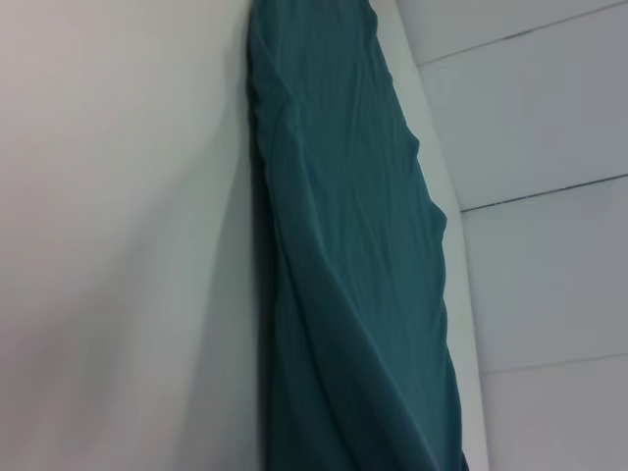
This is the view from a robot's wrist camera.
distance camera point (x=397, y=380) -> 48.7 centimetres
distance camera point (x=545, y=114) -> 110.7 centimetres
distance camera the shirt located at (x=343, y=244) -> 42.8 centimetres
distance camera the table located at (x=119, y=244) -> 20.6 centimetres
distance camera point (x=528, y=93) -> 107.6 centimetres
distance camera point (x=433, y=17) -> 98.4 centimetres
